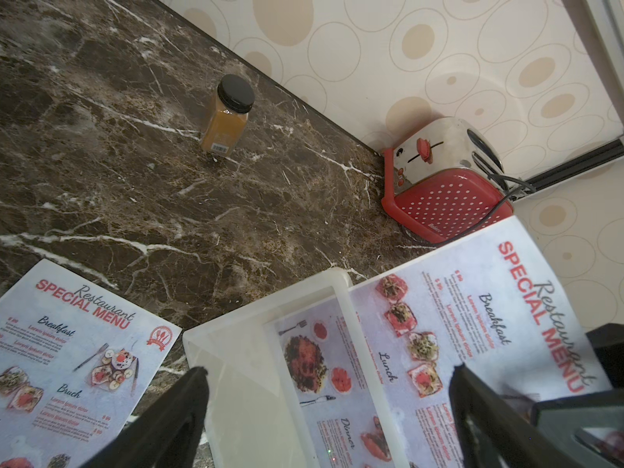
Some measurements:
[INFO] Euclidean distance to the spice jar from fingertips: 31.4 cm
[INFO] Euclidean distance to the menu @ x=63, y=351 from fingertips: 27.8 cm
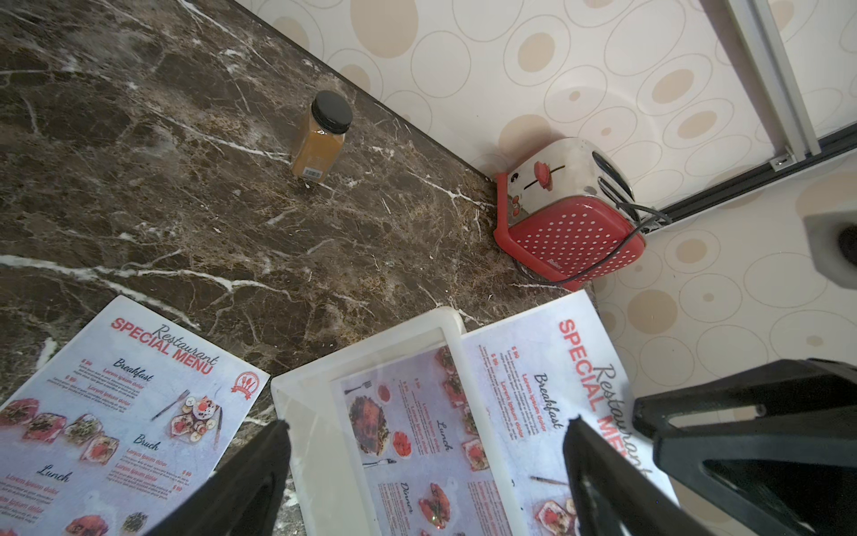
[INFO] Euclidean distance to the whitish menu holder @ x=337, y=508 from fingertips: 21.3 cm
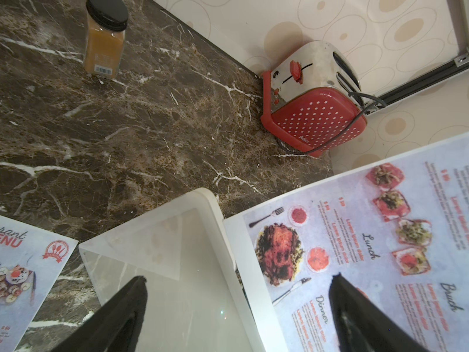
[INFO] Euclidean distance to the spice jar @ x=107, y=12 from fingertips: 30.7 cm
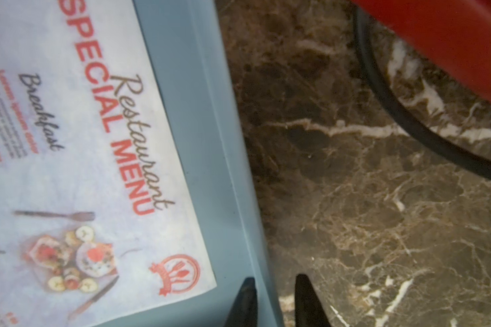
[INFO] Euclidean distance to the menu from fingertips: 8.8 cm
